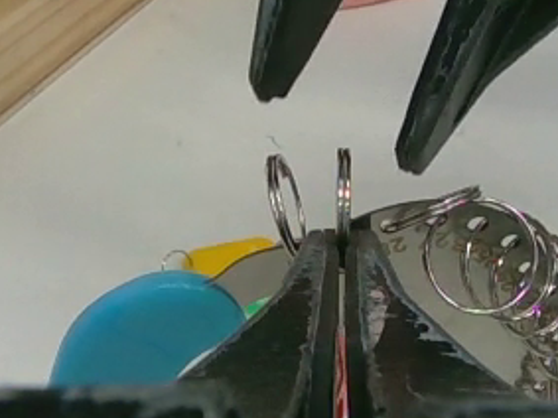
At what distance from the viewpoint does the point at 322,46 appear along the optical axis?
1.751ft

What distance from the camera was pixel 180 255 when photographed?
1.321ft

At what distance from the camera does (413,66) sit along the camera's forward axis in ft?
1.650

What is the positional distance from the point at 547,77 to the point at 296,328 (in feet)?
1.401

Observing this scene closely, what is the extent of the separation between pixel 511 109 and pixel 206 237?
0.200 metres

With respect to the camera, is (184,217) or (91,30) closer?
(184,217)

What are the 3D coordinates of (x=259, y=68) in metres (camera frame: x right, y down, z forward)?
(-0.004, -0.030, 0.162)

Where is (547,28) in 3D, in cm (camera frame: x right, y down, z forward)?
(6.1, -4.1, 16.7)

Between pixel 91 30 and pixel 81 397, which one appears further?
pixel 91 30

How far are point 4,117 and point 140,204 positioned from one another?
13.5 cm

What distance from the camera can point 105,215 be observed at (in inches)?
17.06

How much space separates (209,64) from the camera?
53.3 centimetres

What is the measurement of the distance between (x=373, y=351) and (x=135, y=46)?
19.88 inches

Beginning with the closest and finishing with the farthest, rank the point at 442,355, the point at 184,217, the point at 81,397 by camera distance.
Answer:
1. the point at 81,397
2. the point at 442,355
3. the point at 184,217

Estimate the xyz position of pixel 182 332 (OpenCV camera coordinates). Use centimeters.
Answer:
(-1.9, 2.4, 15.6)

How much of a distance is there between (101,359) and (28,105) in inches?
15.57

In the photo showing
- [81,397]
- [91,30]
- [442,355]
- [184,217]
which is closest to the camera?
[81,397]

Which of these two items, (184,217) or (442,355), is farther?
(184,217)

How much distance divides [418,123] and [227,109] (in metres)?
0.349

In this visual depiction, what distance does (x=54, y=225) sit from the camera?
17.00 inches

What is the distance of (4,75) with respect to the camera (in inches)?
19.73

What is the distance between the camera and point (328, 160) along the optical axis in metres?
0.443

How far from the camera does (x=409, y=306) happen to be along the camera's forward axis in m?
0.103
